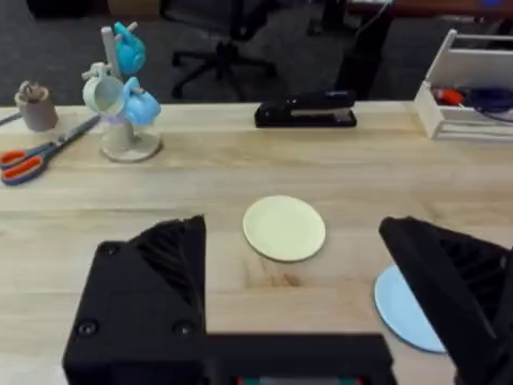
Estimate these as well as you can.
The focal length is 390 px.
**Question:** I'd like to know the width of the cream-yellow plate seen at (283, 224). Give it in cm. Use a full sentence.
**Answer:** To fit around the cream-yellow plate seen at (283, 224), the fingers should spread 11.3 centimetres.

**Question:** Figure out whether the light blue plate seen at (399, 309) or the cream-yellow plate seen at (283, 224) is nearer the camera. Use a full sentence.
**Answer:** Looking at the cream-yellow plate seen at (283, 224) and the light blue plate seen at (399, 309), the camera sits closer to the light blue plate.

